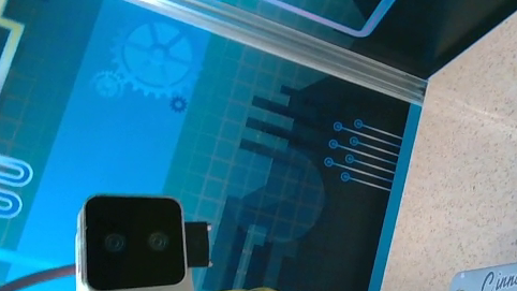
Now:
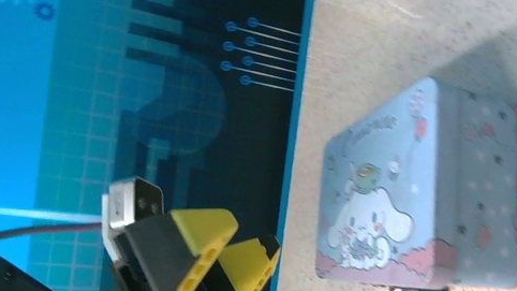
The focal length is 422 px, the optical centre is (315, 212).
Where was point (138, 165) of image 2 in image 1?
[235, 249]
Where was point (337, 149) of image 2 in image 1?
[471, 287]
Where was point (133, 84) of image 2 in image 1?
[242, 172]
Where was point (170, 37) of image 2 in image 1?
[281, 132]
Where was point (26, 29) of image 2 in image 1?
[160, 118]
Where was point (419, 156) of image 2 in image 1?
out of view
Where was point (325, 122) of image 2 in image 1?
[430, 233]
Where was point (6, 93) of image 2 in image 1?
[133, 173]
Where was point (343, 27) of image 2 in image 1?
[457, 143]
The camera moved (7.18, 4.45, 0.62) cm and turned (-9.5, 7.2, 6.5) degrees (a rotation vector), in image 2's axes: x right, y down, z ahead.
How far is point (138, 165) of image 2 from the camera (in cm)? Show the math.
Match in image 1: (235, 249)
Lens distortion: small
With the camera's turn undone = (235, 249) rotated by (9.5, -7.2, -6.5) degrees = (180, 191)
Disparity in x = 180 - 138 = 42 px
Pixels from centre = 180 - 315 = -135 px
Depth = (focal length × move right - pixels from centre × move ahead) / disparity = (422 × 7.18 - (-135) × 0.62) / 42 = (3029.96 - (-83.7)) / 42 = 3113.66 / 42 = 74.1 cm
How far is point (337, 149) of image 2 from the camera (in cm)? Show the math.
Match in image 1: (471, 287)
Lens distortion: small
With the camera's turn undone = (471, 287) rotated by (9.5, -7.2, -6.5) degrees = (415, 201)
Disparity in x = 415 - 337 = 78 px
Pixels from centre = 415 - 315 = 100 px
Depth = (focal length × move right - pixels from centre × move ahead) / disparity = (422 × 7.18 - 100 × 0.62) / 78 = (3029.96 - 62) / 78 = 2967.96 / 78 = 38.1 cm
